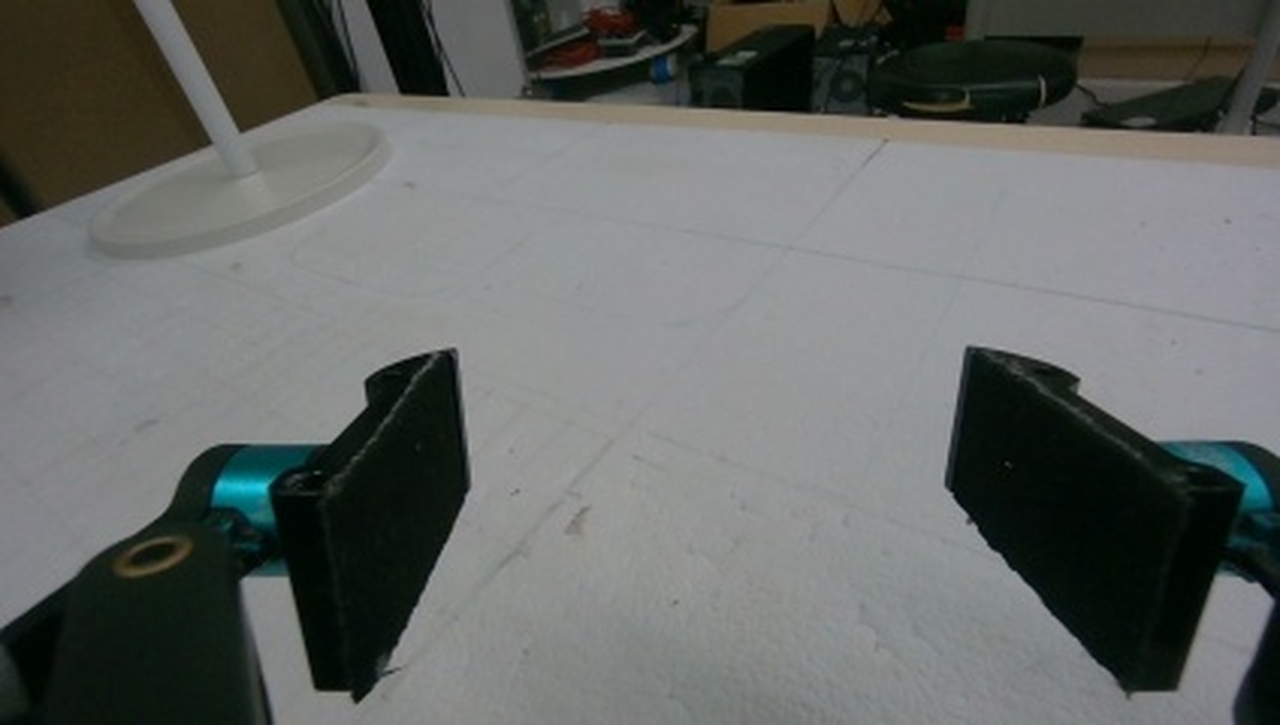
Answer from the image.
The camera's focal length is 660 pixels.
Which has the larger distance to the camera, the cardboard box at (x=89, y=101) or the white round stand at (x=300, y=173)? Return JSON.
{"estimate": "cardboard box"}

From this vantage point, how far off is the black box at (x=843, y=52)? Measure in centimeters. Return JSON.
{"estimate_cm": 160.6}

